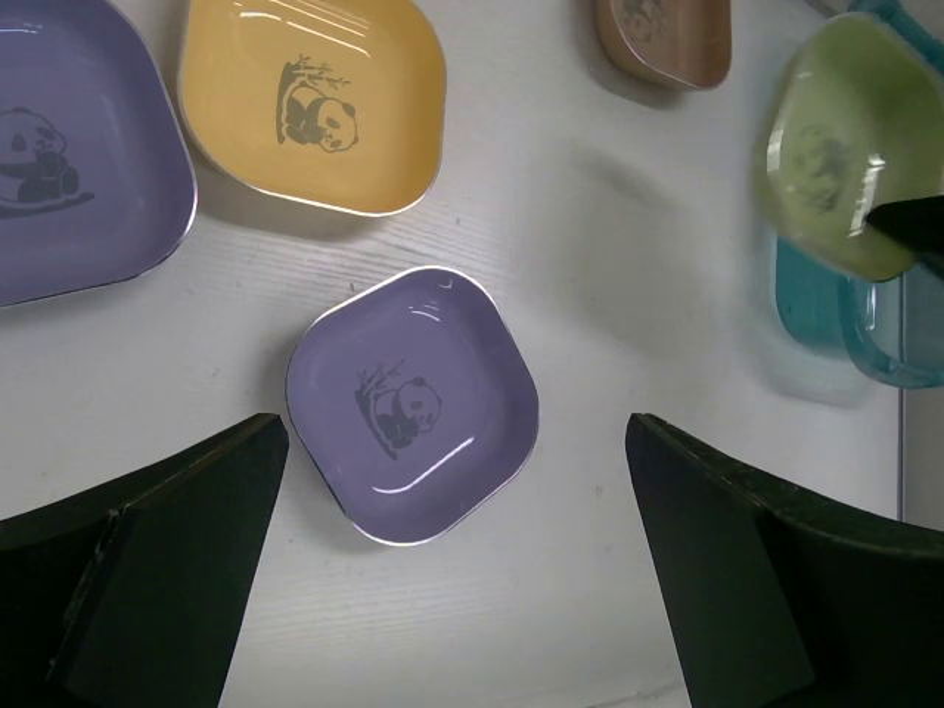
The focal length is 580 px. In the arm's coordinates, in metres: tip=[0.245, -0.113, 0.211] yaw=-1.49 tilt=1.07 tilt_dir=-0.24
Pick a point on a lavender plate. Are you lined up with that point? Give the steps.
Lavender plate: at (410, 391)
Spot straight below the gripper: (288, 422)
Gap right in the picture ≈ 0.073 m
Gap up in the picture ≈ 0.018 m
Picture right, in the arm's axes = (cos(yaw), sin(yaw)) = (cos(-1.49), sin(-1.49)) = (0.081, -0.997)
Picture up, in the arm's axes = (-sin(yaw), cos(yaw)) = (0.997, 0.081)
Move = gap right · picture right + gap up · picture up = 0.073 · (0.081, -0.997) + 0.018 · (0.997, 0.081) = (0.024, -0.071) m
Target = tip + move = (0.245, -0.113) + (0.024, -0.071) = (0.269, -0.184) m
Distance to move = √(0.024² + (-0.071)²) = 0.075 m
Lined up (within 0.02 m)? 0.075 ≥ 0.02, so no
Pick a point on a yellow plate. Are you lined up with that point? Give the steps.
Yellow plate: at (313, 99)
Spot straight below the gripper: (288, 422)
Gap right in the picture ≈ 0.008 m
Gap up in the picture ≈ 0.187 m
Picture right, in the arm's axes = (cos(yaw), sin(yaw)) = (cos(-1.49), sin(-1.49)) = (0.081, -0.997)
Picture up, in the arm's axes = (-sin(yaw), cos(yaw)) = (0.997, 0.081)
Move = gap right · picture right + gap up · picture up = 0.008 · (0.081, -0.997) + 0.187 · (0.997, 0.081) = (0.187, 0.007) m
Target = tip + move = (0.245, -0.113) + (0.187, 0.007) = (0.432, -0.106) m
Distance to move = √(0.187² + 0.007²) = 0.187 m
Lined up (within 0.02 m)? 0.187 ≥ 0.02, so no
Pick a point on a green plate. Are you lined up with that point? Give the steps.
Green plate: at (850, 143)
Spot straight below the gripper: (288, 422)
Gap right in the picture ≈ 0.316 m
Gap up in the picture ≈ 0.175 m
Picture right, in the arm's axes = (cos(yaw), sin(yaw)) = (cos(-1.49), sin(-1.49)) = (0.081, -0.997)
Picture up, in the arm's axes = (-sin(yaw), cos(yaw)) = (0.997, 0.081)
Move = gap right · picture right + gap up · picture up = 0.316 · (0.081, -0.997) + 0.175 · (0.997, 0.081) = (0.200, -0.301) m
Target = tip + move = (0.245, -0.113) + (0.200, -0.301) = (0.445, -0.414) m
Distance to move = √(0.200² + (-0.301)²) = 0.361 m
Lined up (within 0.02 m)? 0.361 ≥ 0.02, so no
